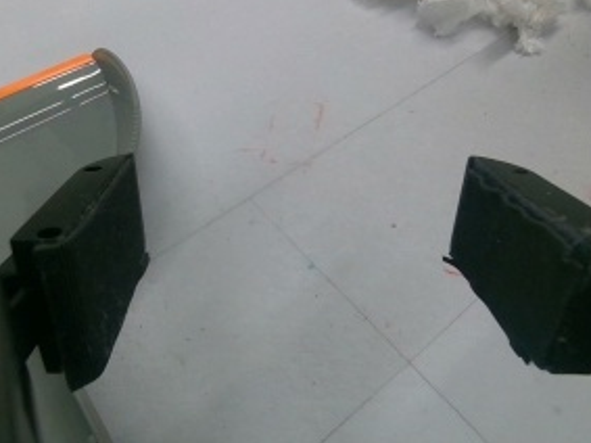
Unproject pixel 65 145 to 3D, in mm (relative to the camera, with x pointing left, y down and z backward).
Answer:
(112, -37, -215)

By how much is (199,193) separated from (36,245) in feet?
0.42

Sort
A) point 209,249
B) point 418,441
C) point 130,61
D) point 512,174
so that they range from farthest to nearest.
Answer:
point 130,61, point 209,249, point 418,441, point 512,174

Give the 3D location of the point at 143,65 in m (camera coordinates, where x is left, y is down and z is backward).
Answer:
(0.086, -0.087, -0.251)

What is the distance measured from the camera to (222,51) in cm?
25.8

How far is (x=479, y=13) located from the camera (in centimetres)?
27.4

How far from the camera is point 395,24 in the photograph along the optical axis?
272 millimetres

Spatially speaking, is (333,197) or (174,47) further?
(174,47)

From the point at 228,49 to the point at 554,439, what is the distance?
23.5cm

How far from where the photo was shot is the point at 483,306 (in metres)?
0.17

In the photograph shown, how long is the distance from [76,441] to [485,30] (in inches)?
11.22

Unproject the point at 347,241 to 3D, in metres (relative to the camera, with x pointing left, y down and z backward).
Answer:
(-0.021, 0.008, -0.188)

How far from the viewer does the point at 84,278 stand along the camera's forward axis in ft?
0.25

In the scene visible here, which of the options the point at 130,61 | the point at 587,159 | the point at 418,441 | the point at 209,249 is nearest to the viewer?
the point at 418,441

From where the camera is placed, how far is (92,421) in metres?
0.14

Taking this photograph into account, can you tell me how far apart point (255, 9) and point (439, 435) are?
0.827 ft

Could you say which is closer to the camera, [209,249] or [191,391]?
[191,391]

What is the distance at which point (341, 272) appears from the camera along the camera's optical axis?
18.0cm

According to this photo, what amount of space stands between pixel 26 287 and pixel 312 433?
10.6 cm

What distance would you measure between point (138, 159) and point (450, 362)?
15.9 centimetres

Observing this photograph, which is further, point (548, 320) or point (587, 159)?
point (587, 159)

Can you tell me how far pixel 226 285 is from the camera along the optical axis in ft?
0.58

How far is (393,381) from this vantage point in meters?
0.16
